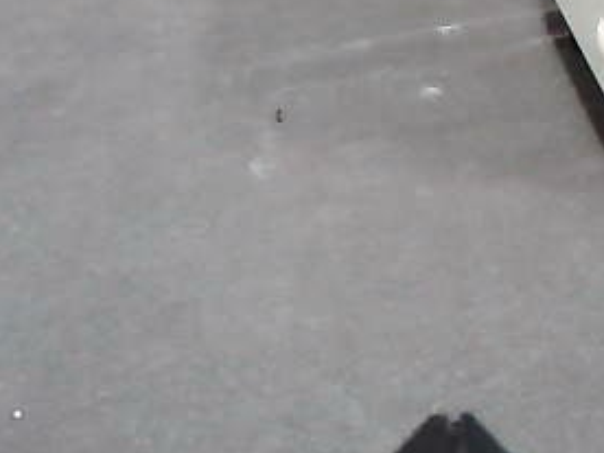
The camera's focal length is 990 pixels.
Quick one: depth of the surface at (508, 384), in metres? 0.303 metres
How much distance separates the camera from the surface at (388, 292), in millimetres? 354 millimetres
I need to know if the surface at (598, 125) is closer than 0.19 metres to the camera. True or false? false
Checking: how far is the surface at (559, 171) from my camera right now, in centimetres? 40.7 centimetres
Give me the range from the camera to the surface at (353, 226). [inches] 15.5 inches
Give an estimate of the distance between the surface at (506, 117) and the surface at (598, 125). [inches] 1.7 inches
